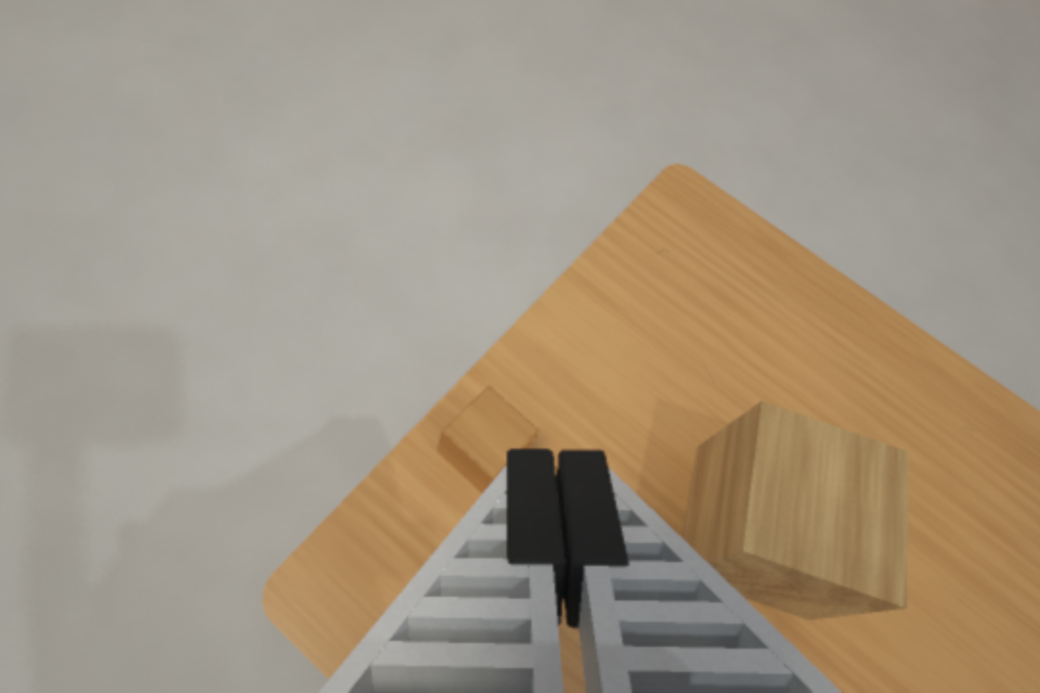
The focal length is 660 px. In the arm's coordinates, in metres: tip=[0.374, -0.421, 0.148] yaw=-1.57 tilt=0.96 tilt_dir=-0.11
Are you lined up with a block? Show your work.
Block: pixel (484, 437)
Where the gripper would land if it went straight down: (475, 566)
Offset right in the picture ~ -0.001 m
Offset up in the picture ~ 0.038 m
Picture right, in the arm's axes = (cos(yaw), sin(yaw)) = (cos(-1.57), sin(-1.57)) = (0.001, -1.000)
Picture up, in the arm's axes = (-sin(yaw), cos(yaw)) = (1.000, 0.001)
Move = offset right * picture right + offset up * picture up = -0.001 * (0.001, -1.000) + 0.038 * (1.000, 0.001) = (0.038, 0.001) m
Goal = tip + move = (0.374, -0.421) + (0.038, 0.001) = (0.412, -0.420) m
Distance to move = sqrt(0.038**2 + 0.001**2) = 0.038 m
Lined up (within 0.02 m)? 0.038 >= 0.02, so no
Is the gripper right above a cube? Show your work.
Cube: pixel (802, 514)
Where the gripper would land if it went straight down: (475, 566)
Offset right in the picture ~ 0.092 m
Offset up in the picture ~ 0.011 m
Picture right, in the arm's axes = (cos(yaw), sin(yaw)) = (cos(-1.57), sin(-1.57)) = (0.001, -1.000)
Picture up, in the arm's axes = (-sin(yaw), cos(yaw)) = (1.000, 0.001)
Move = offset right * picture right + offset up * picture up = 0.092 * (0.001, -1.000) + 0.011 * (1.000, 0.001) = (0.011, -0.092) m
Goal = tip + move = (0.374, -0.421) + (0.011, -0.092) = (0.385, -0.513) m
Distance to move = sqrt(0.011**2 + (-0.092)**2) = 0.093 m
Lined up (within 0.02 m)? 0.093 >= 0.02, so no
